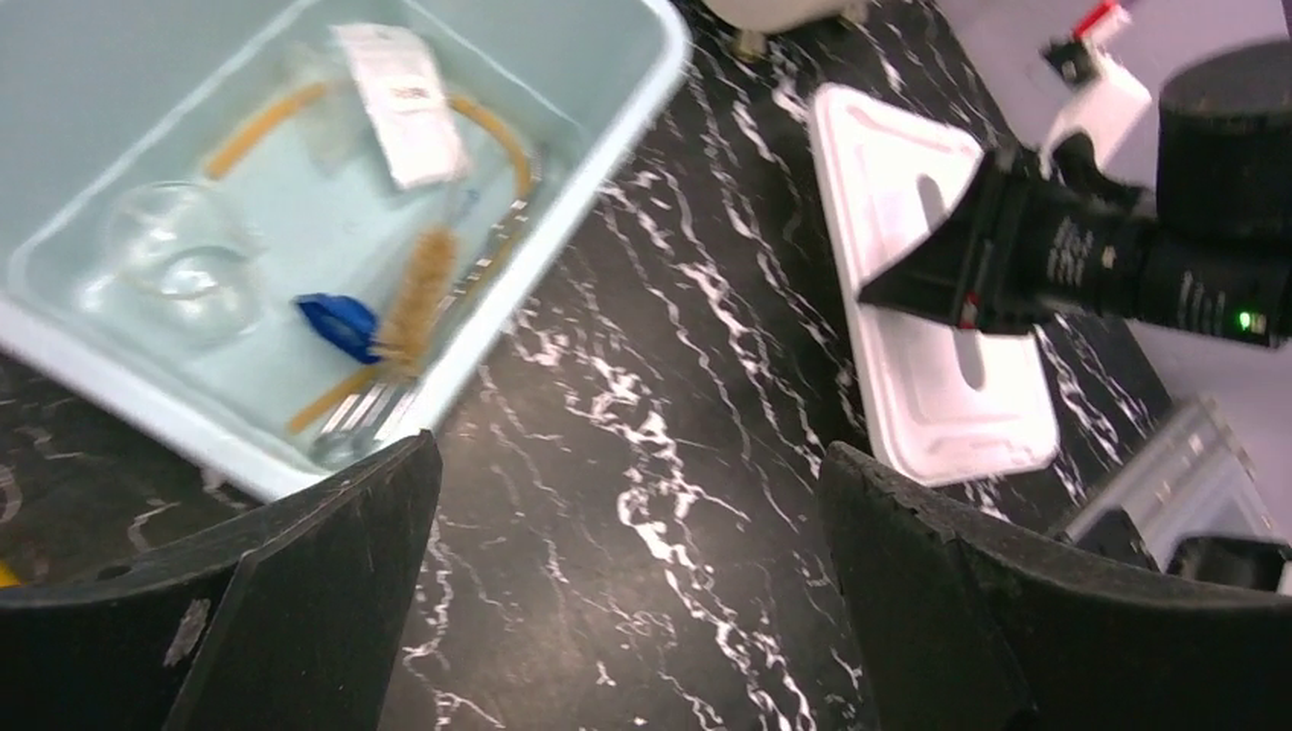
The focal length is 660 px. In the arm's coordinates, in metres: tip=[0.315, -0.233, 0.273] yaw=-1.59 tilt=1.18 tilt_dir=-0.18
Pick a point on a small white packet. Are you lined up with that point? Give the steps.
Small white packet: at (387, 54)
Spot straight below the gripper: (467, 513)
Offset right in the image ≈ -0.070 m
Offset up in the image ≈ 0.258 m
Image right, in the arm's axes = (cos(yaw), sin(yaw)) = (cos(-1.59), sin(-1.59)) = (-0.019, -1.000)
Image up, in the arm's axes = (-sin(yaw), cos(yaw)) = (1.000, -0.019)
Move = offset right * image right + offset up * image up = -0.070 * (-0.019, -1.000) + 0.258 * (1.000, -0.019) = (0.259, 0.065) m
Goal = tip + move = (0.315, -0.233) + (0.259, 0.065) = (0.574, -0.168) m
Distance to move = sqrt(0.259^2 + 0.065^2) = 0.267 m
Lined up (within 0.02 m)? 0.267 >= 0.02, so no
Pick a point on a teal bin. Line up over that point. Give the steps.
Teal bin: at (136, 76)
Spot straight below the gripper: (467, 513)
Offset right in the image ≈ -0.172 m
Offset up in the image ≈ 0.185 m
Image right, in the arm's axes = (cos(yaw), sin(yaw)) = (cos(-1.59), sin(-1.59)) = (-0.019, -1.000)
Image up, in the arm's axes = (-sin(yaw), cos(yaw)) = (1.000, -0.019)
Move = offset right * image right + offset up * image up = -0.172 * (-0.019, -1.000) + 0.185 * (1.000, -0.019) = (0.188, 0.168) m
Goal = tip + move = (0.315, -0.233) + (0.188, 0.168) = (0.503, -0.065) m
Distance to move = sqrt(0.188^2 + 0.168^2) = 0.252 m
Lined up already (within 0.02 m)? 0.252 >= 0.02, so no
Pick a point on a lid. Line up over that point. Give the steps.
Lid: at (962, 425)
Spot straight below the gripper: (467, 513)
Offset right in the image ≈ 0.324 m
Offset up in the image ≈ 0.063 m
Image right, in the arm's axes = (cos(yaw), sin(yaw)) = (cos(-1.59), sin(-1.59)) = (-0.019, -1.000)
Image up, in the arm's axes = (-sin(yaw), cos(yaw)) = (1.000, -0.019)
Move = offset right * image right + offset up * image up = 0.324 * (-0.019, -1.000) + 0.063 * (1.000, -0.019) = (0.057, -0.325) m
Goal = tip + move = (0.315, -0.233) + (0.057, -0.325) = (0.372, -0.558) m
Distance to move = sqrt(0.057^2 + (-0.325)^2) = 0.330 m
Lined up already (within 0.02 m)? 0.330 >= 0.02, so no
